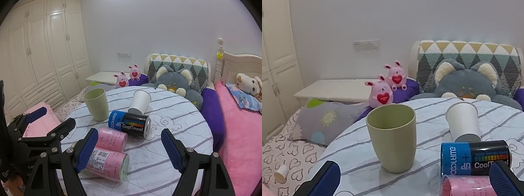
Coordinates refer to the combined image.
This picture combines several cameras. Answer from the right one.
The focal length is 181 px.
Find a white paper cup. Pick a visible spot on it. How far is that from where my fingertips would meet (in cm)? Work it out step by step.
Where the fingertips would meet: pixel (413, 157), depth ≈ 13.1 cm
White paper cup: pixel (463, 123), depth ≈ 33.3 cm
Ahead = object depth - fingertip depth = 33.3 - 13.1 = 20.2 cm
Right of the fingertips ≈ 9.3 cm
Down from the fingertips ≈ -1.0 cm
Distance = √(ahead² + right² + down²) = √(20.2² + 9.3² + (-1.0)²) = 22.3 cm
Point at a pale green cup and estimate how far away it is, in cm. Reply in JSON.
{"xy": [391, 138], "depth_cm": 25.4}
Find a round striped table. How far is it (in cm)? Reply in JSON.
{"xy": [370, 192], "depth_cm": 26.0}
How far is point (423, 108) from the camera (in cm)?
49.9
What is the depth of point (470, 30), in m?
1.104
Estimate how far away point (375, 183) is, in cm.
27.9
